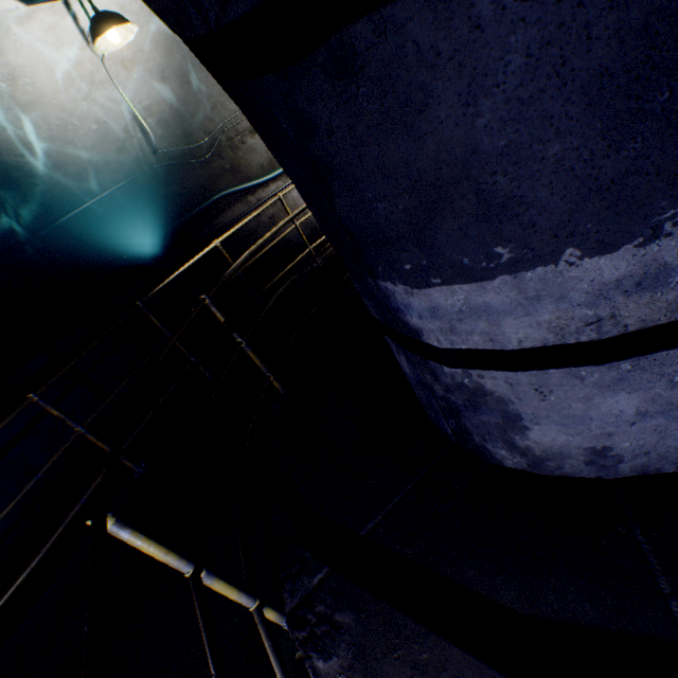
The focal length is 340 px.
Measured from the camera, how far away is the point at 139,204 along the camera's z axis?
5.21m

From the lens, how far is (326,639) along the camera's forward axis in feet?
5.53

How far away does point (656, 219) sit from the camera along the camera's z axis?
883 mm

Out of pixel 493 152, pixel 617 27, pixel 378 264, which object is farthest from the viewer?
pixel 378 264

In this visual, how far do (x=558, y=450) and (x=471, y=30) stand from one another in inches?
65.7

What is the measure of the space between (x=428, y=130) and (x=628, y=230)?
1.97ft

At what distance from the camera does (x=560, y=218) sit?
0.92 m

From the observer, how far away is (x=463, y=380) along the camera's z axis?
1551 mm

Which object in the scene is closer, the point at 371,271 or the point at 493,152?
the point at 493,152

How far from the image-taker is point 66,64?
12.3ft

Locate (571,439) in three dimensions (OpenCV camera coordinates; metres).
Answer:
(1.05, 0.45, 1.53)

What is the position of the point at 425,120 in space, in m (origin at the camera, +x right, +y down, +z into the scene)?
(0.22, -0.55, 0.85)

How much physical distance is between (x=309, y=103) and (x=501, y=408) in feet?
4.67

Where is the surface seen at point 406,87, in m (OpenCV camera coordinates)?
(0.16, -0.60, 0.81)

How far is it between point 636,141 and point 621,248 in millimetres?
280

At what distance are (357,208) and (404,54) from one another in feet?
1.51

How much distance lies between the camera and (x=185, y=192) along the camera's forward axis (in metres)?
5.66

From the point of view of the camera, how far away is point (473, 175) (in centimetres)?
90

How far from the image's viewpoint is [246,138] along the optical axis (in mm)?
6070

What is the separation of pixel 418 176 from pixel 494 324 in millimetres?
597

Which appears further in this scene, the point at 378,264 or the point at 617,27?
the point at 378,264

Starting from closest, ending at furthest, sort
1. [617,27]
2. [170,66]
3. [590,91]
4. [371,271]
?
[617,27]
[590,91]
[371,271]
[170,66]

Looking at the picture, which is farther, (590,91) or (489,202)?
(489,202)
